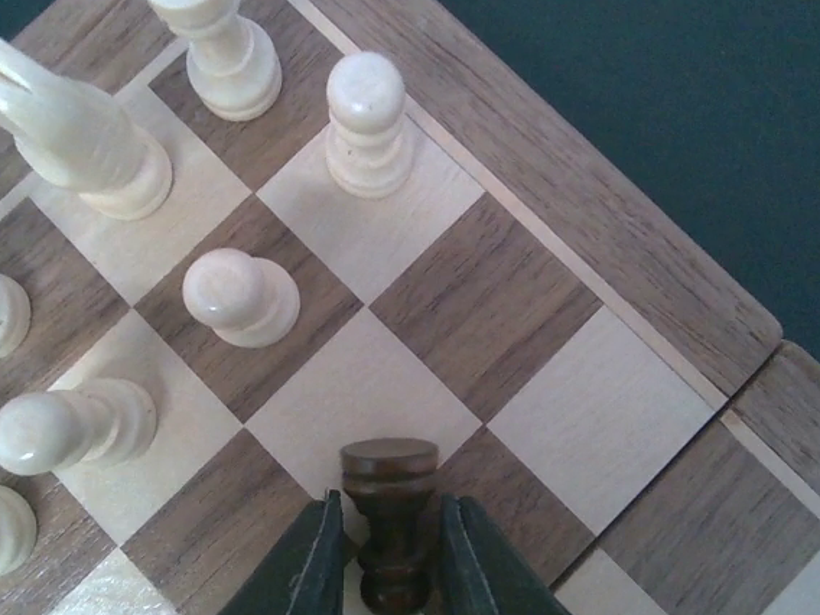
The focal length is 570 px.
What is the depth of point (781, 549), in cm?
9.7
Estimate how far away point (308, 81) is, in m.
0.106
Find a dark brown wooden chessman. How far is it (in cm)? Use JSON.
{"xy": [390, 474], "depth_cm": 8.8}
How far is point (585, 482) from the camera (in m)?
0.099
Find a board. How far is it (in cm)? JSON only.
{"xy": [508, 312], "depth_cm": 10.2}
